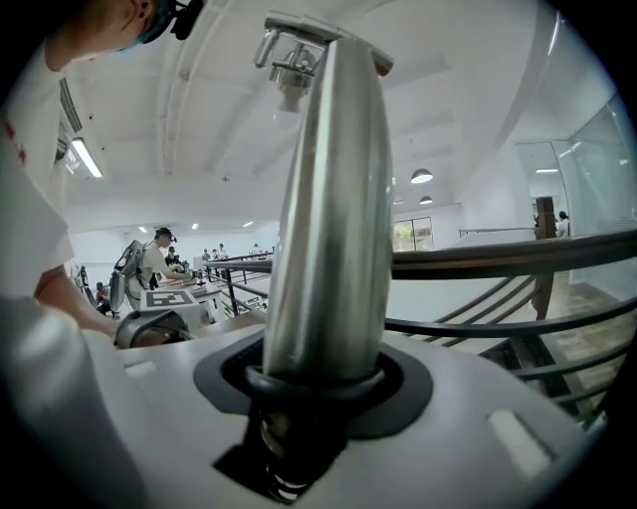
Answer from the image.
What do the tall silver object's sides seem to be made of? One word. Metal
How far into the scene is the point @ (328, 199), counting from the camera, in centimeters? No need to be exact. Digits only. 6
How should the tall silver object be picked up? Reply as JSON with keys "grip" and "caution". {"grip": "close around the smooth sides, near the middle", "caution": "keep it upright and hold firmly, as the shiny surface may be slippery"}
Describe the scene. A shiny silver cylinder-like object stands upright close to the camera, with a dark ring and a black flat piece around its base on a pale surface. Behind it is a bright white room with dark curved railings, ceiling lights and several people in the background. Someone in a white top is very close on the left.
